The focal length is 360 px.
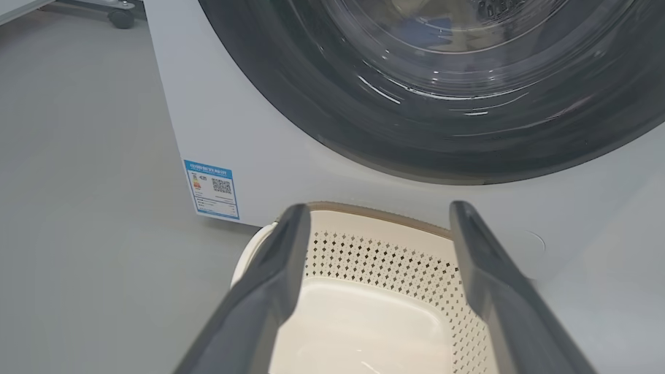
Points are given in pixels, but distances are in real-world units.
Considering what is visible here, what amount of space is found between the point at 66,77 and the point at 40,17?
1.061 feet

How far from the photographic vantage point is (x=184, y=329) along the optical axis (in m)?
0.469

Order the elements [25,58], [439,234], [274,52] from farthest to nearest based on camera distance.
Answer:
[25,58]
[439,234]
[274,52]

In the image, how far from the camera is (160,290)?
0.502 meters

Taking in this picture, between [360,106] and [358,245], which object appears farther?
[358,245]

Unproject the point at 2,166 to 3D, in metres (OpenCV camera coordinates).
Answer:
(-0.528, -0.034, 0.608)

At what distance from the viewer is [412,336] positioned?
47.3cm

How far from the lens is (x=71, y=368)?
42.3 cm

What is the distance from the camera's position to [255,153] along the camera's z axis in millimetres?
435

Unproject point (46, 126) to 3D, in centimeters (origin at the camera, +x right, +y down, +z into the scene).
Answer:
(-51.9, -11.1, 68.7)

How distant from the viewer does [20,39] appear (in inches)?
34.25

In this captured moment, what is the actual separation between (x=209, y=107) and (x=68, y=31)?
2.642 ft

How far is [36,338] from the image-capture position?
44.0 centimetres

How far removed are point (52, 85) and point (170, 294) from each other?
0.575m

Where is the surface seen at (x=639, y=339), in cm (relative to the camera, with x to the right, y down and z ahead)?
(52.1, 26.2, 54.2)

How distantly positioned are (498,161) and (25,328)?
0.571 meters

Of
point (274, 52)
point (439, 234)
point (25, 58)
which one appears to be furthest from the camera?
point (25, 58)

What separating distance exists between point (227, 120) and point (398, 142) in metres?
0.193

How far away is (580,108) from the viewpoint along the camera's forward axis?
300 millimetres

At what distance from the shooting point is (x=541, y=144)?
328mm

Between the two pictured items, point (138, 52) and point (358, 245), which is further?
point (138, 52)

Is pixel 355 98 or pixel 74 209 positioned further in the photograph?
pixel 74 209

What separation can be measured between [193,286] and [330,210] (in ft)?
0.734
